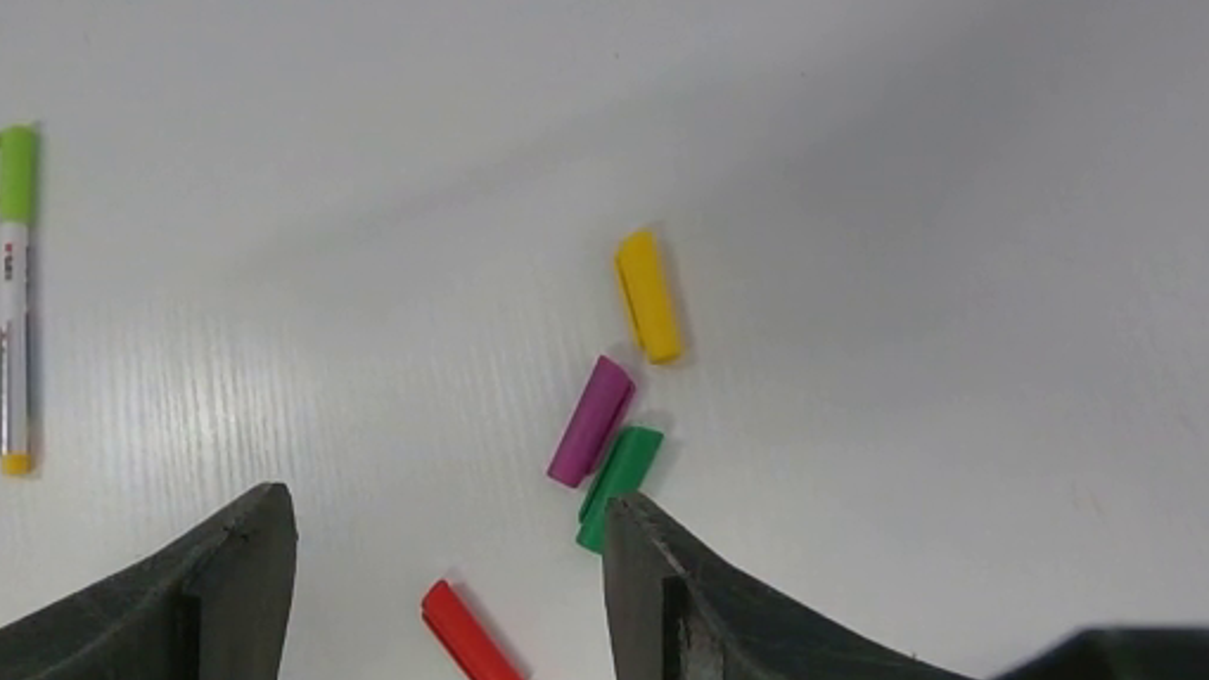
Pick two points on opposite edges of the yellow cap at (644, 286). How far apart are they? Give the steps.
Real span ≈ 4.2 cm
Endpoints: (632, 234), (662, 361)
Span in the image = √((662 - 632)² + (361 - 234)²) = 130 px
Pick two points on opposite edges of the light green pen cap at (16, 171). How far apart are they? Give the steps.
Real span ≈ 3.9 cm
Endpoints: (16, 126), (16, 221)
Span in the image = 221 - 126 = 95 px
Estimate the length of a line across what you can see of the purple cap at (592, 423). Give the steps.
Real span ≈ 3.9 cm
Endpoints: (564, 481), (620, 368)
Span in the image = √((620 - 564)² + (481 - 368)²) = 126 px
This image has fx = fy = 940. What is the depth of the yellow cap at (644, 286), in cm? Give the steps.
Depth = focal length · real span / span in the image = 940 · 4.2 / 130 = 30.4 cm
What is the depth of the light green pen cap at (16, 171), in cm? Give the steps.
Depth = focal length · real span / span in the image = 940 · 3.9 / 95 = 38.6 cm
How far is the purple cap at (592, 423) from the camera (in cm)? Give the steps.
Depth = focal length · real span / span in the image = 940 · 3.9 / 126 = 29.1 cm
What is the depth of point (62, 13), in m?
0.38
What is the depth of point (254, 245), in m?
0.34
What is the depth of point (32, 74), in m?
0.38
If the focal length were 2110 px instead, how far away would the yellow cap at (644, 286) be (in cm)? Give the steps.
Depth = focal length · real span / span in the image = 2110 · 4.2 / 130 = 68.2 cm
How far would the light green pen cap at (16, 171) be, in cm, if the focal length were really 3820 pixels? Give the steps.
Depth = focal length · real span / span in the image = 3820 · 3.9 / 95 = 156.8 cm
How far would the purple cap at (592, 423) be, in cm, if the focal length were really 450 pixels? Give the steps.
Depth = focal length · real span / span in the image = 450 · 3.9 / 126 = 13.9 cm
